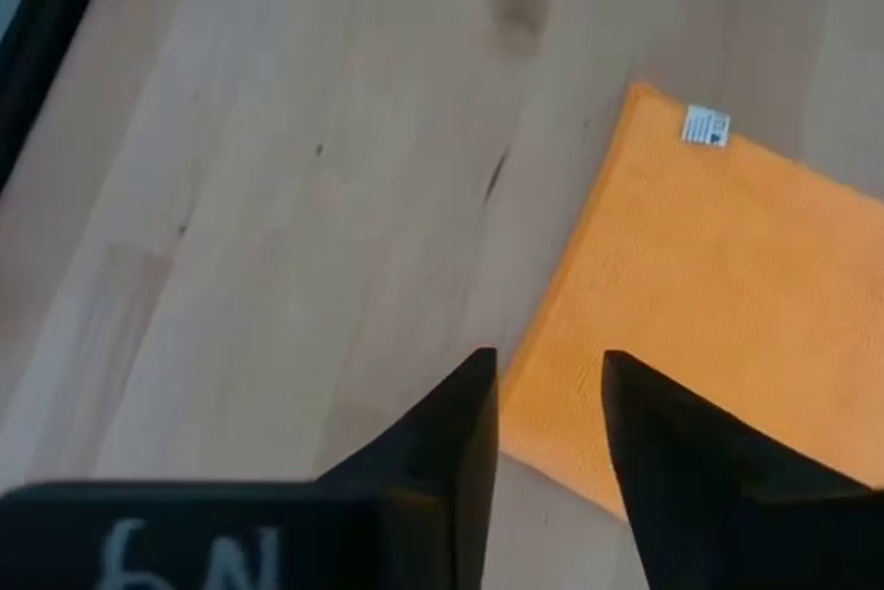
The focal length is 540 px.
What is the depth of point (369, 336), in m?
0.239
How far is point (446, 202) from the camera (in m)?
0.250
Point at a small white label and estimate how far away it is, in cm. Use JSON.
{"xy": [708, 125], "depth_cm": 25.7}
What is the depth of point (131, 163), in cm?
25.0
